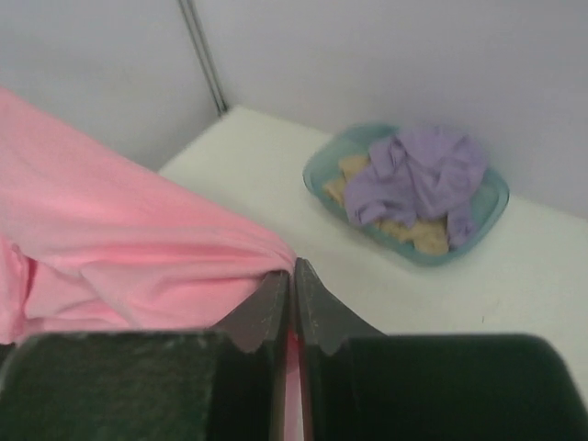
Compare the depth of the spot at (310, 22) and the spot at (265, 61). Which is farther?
The spot at (265, 61)
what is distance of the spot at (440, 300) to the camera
About 25.4 in
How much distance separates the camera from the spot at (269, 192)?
About 33.4 in
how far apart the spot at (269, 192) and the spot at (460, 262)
About 17.2 in
